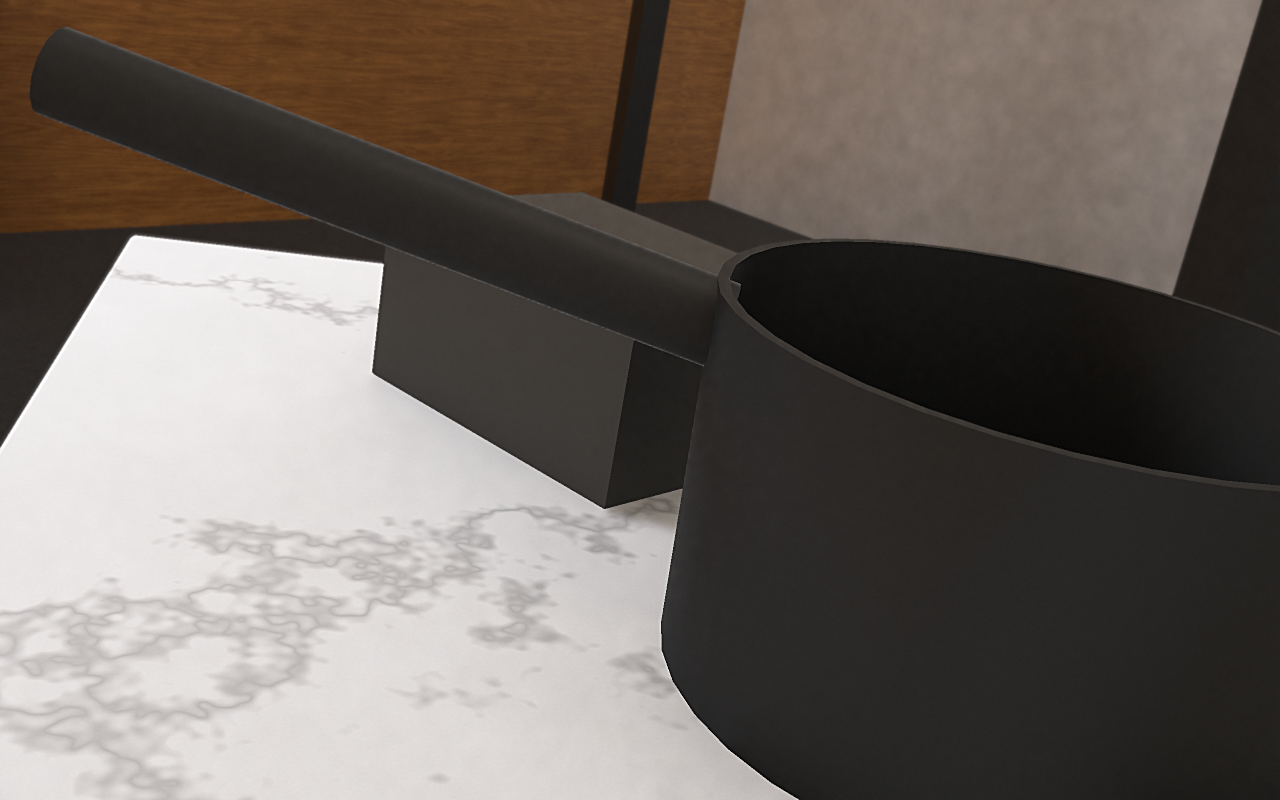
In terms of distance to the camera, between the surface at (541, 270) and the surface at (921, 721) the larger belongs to the surface at (541, 270).
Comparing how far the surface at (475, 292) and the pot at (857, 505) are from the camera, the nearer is the pot at (857, 505).
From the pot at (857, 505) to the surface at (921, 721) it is 5 centimetres.
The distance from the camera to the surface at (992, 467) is 27 centimetres.
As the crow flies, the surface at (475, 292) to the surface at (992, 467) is 23 centimetres.
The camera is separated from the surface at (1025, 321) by 43 centimetres.
